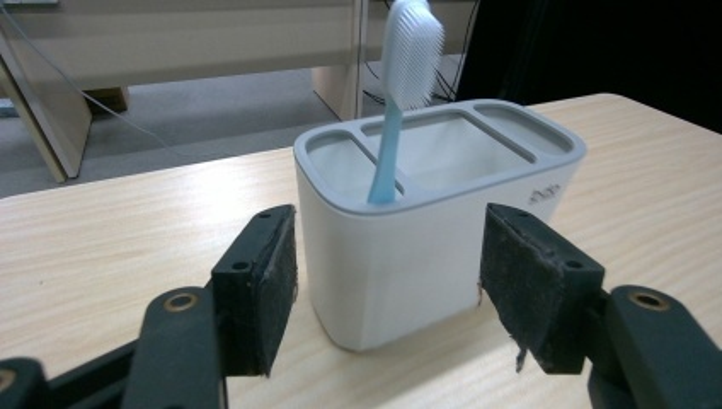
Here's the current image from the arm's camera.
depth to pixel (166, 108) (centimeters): 184.9
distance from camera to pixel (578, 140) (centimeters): 19.5
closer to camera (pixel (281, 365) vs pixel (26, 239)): pixel (281, 365)
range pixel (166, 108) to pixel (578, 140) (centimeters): 203.1
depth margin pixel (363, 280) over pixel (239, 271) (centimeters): 9.7
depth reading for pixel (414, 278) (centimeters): 18.0
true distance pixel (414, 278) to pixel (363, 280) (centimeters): 2.9
